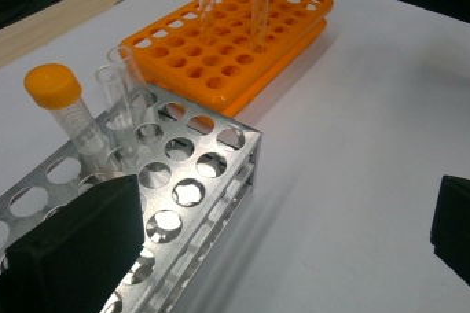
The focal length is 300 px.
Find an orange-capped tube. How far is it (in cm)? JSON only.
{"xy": [50, 81], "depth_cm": 13.7}
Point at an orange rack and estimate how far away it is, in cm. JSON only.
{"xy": [209, 69], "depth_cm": 27.2}
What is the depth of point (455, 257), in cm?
7.8
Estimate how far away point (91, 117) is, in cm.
16.5
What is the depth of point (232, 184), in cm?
21.3
